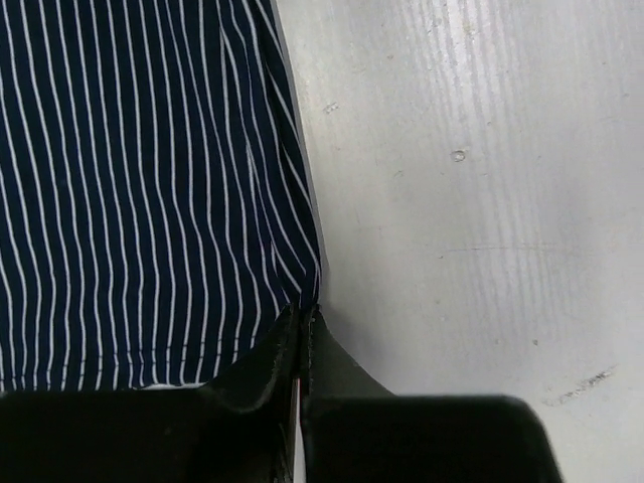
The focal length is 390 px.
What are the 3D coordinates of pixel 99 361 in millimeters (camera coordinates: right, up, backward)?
(-102, -52, -172)

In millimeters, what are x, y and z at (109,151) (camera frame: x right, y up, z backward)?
(-84, 36, -149)

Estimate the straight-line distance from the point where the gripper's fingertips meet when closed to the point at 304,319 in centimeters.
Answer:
0.4

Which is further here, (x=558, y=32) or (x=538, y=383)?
(x=538, y=383)

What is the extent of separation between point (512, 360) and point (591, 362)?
28mm

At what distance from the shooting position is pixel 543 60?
12.9cm

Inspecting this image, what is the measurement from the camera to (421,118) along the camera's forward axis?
0.137m

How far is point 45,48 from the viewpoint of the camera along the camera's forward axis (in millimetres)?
140

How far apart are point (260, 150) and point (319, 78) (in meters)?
0.033

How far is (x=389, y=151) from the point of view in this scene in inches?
5.53

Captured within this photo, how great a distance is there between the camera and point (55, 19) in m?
0.137

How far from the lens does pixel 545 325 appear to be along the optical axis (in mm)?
145

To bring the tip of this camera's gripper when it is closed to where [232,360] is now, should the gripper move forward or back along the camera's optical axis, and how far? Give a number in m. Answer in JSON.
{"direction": "back", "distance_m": 0.058}

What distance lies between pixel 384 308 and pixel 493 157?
67mm

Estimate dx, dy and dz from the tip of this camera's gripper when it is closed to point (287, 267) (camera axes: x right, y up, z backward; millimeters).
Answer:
(-8, 16, -3)

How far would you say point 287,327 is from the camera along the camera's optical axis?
0.388ft

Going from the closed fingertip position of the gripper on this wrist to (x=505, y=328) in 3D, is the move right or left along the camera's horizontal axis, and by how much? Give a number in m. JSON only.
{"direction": "right", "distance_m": 0.075}

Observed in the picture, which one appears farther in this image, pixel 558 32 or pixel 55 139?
pixel 55 139

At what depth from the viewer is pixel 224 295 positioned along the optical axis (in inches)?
6.23

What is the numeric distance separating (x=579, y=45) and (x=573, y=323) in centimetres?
9.6

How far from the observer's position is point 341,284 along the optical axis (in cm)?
15.2

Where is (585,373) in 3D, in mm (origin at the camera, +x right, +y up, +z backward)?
(97, -49, -147)

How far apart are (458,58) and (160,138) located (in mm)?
109

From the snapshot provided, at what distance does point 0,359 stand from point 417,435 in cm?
21.6
